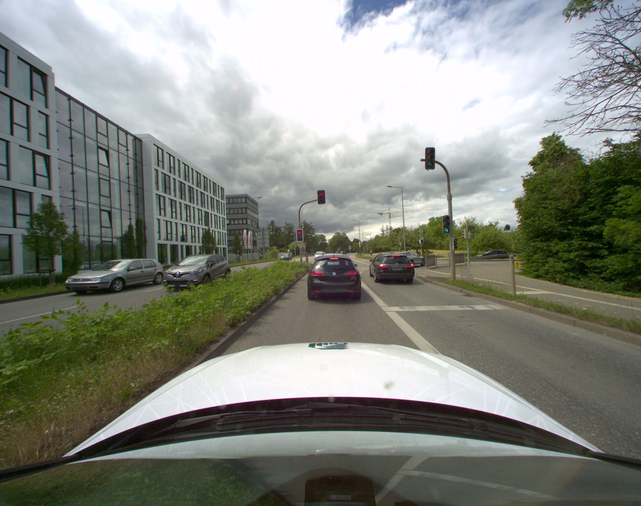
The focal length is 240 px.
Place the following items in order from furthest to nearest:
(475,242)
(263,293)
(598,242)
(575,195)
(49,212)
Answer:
(475,242) → (49,212) → (575,195) → (598,242) → (263,293)

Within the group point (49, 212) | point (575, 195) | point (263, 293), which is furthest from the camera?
point (49, 212)

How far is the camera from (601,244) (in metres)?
9.66

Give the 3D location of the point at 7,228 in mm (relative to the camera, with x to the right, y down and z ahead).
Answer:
(-23555, -1658, 17796)

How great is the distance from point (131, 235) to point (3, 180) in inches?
522

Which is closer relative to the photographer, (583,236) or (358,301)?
(358,301)

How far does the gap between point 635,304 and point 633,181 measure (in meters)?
5.60

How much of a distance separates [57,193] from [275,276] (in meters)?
25.0

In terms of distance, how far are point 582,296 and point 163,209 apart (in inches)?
1709

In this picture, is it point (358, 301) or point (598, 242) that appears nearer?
point (358, 301)

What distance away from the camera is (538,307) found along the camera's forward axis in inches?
222

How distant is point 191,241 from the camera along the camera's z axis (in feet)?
140

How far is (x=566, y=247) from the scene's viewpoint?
10294 mm

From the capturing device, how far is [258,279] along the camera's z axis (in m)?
9.09

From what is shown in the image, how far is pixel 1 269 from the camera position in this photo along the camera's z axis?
1742 centimetres

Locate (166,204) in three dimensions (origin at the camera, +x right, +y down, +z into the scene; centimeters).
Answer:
(-2386, -702, 3605)

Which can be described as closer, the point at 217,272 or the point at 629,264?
the point at 629,264

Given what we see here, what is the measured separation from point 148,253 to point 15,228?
14.7m

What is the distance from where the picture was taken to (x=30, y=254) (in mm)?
19070

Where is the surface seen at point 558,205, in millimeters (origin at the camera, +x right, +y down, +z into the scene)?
(10562, -2066, 10877)

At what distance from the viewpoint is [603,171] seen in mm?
9619

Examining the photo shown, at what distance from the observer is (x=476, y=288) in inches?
323

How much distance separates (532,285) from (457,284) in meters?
3.72
